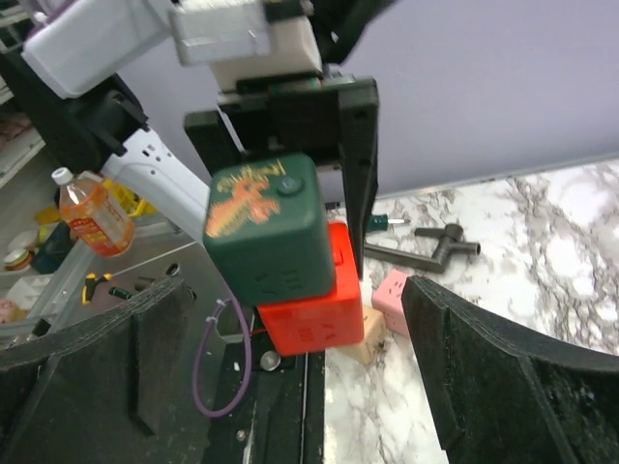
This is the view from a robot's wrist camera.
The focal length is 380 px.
1. If the green dragon-printed plug near 267,244 tows the pink plug near 388,295 behind it, which way is the pair heading in the image, right or left?
left
2. Which answer, right or left, is the mistaken side of the gripper where the pink plug near 388,295 sits in the camera view?
left
